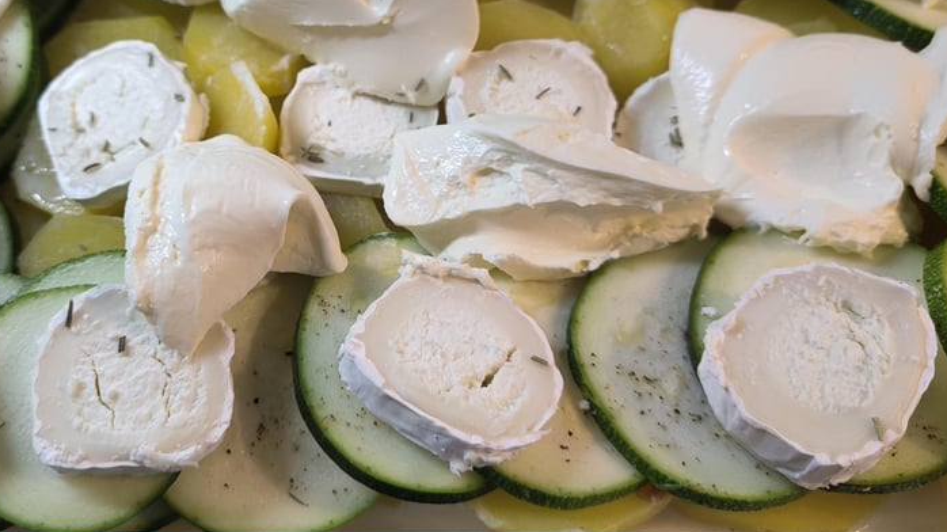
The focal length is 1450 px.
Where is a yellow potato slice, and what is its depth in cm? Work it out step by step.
Location: (68, 240)
Edges: (15, 259), (121, 223)
Apparent size = √((121 − 15)² + (259 − 223)²) = 112 px
Real size ≈ 2.6 cm
Distance from the camera = focal length × real size ÷ apparent size = 1450 × 2.6 ÷ 112 = 33.7 cm
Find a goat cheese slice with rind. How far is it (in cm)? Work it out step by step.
Location: (820, 368)
Edges: (718, 414), (928, 320)
Apparent size = √((928 − 718)² + (414 − 320)²) = 230 px
Real size ≈ 4.7 cm
Distance from the camera = focal length × real size ÷ apparent size = 1450 × 4.7 ÷ 230 = 29.6 cm
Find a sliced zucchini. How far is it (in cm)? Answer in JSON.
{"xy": [940, 399], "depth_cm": 30.7}
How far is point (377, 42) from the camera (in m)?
0.348
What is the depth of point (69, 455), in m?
0.291
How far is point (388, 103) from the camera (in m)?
0.352
